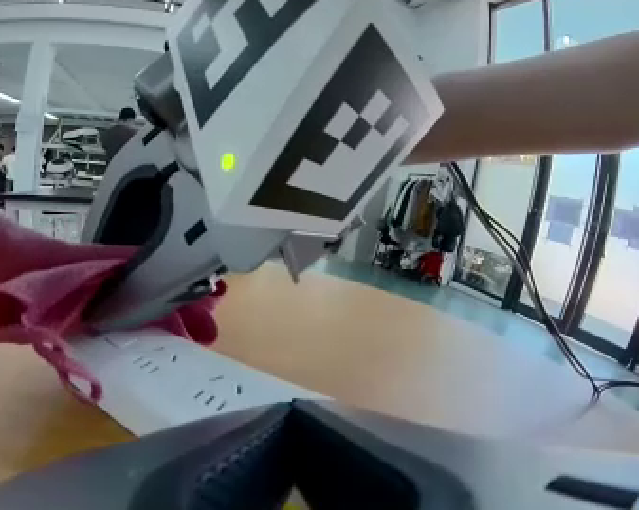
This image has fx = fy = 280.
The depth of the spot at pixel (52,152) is 2.57 m.
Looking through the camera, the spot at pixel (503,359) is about 0.30 m away.
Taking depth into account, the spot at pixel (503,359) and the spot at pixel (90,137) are 4.06 m apart.
